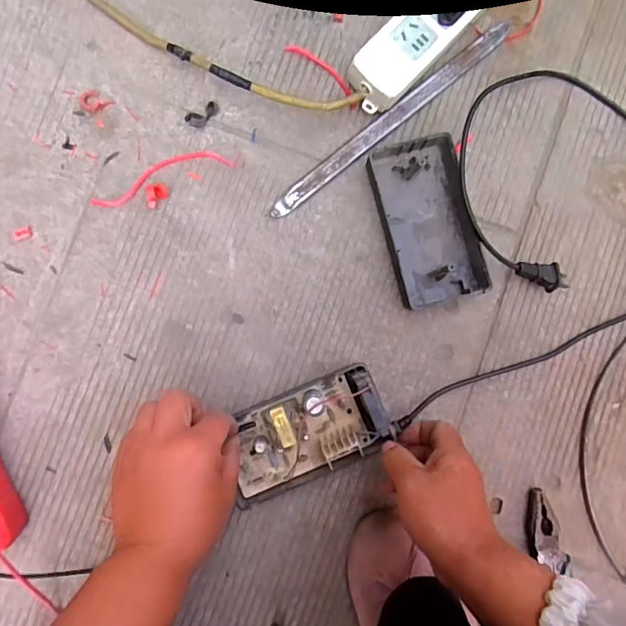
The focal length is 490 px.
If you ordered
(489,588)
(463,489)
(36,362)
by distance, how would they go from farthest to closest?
(36,362) → (463,489) → (489,588)

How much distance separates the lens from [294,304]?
0.463m

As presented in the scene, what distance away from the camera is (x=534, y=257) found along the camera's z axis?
475mm

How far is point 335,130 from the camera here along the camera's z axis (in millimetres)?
470

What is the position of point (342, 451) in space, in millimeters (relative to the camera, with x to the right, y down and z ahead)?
(26, 118, 420)

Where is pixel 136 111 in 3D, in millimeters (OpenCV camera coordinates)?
(-166, -189, 459)

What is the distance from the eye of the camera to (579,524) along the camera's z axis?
467 mm

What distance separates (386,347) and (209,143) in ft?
0.841

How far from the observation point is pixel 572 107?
481mm

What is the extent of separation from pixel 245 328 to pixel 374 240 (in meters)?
0.148

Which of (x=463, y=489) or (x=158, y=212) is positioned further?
(x=158, y=212)

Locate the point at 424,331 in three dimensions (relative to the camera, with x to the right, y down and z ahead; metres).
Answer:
(0.107, 0.018, 0.468)

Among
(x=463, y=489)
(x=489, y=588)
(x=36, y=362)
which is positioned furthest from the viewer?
(x=36, y=362)

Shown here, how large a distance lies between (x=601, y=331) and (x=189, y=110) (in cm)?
45.0

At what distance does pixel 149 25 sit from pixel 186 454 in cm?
39.4

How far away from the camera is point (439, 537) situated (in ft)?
1.064

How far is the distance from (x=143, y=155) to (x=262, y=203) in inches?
4.72

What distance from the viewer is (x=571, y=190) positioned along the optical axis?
0.480 meters

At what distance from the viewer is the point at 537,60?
1.585 feet

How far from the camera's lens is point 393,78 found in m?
0.441

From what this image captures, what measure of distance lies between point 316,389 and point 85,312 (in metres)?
0.224

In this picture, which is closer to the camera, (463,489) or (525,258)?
(463,489)

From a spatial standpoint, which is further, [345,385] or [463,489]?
[345,385]
